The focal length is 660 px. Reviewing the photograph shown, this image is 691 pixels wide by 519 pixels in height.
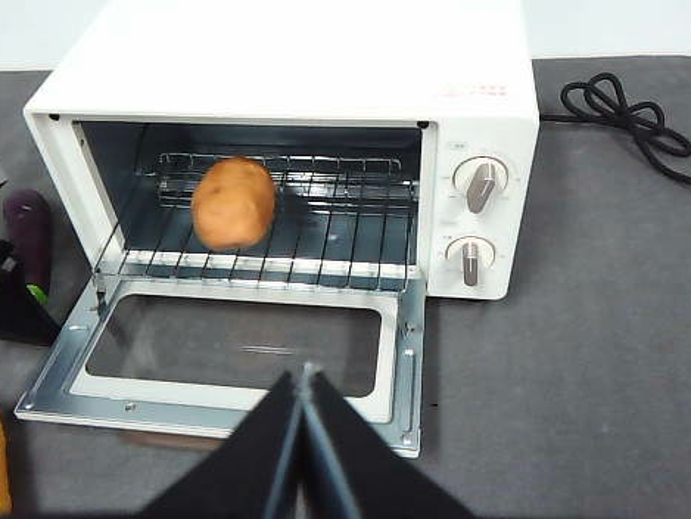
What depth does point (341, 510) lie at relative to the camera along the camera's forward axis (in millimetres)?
86

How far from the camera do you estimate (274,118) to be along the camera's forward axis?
451mm

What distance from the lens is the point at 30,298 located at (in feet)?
1.760

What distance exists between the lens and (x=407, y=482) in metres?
0.088

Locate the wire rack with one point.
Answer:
(268, 255)

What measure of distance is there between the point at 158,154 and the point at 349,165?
0.185 m

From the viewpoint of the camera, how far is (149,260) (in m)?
0.576

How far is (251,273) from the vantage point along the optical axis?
0.574m

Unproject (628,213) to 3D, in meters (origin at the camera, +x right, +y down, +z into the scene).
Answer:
(0.275, -0.045, 0.667)

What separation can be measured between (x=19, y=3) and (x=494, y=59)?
0.667 metres

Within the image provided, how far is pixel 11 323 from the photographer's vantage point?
1.716 ft

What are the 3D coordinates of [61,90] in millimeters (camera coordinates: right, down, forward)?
(-209, -124, 480)

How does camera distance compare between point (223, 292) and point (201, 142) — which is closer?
point (223, 292)

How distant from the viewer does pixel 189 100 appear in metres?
0.460

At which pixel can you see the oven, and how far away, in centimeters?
(311, 52), 50.4 centimeters

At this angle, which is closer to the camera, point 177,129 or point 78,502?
point 78,502

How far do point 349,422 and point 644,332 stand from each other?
1.711 ft

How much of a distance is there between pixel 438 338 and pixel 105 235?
29.7 centimetres

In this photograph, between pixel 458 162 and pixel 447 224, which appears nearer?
pixel 458 162
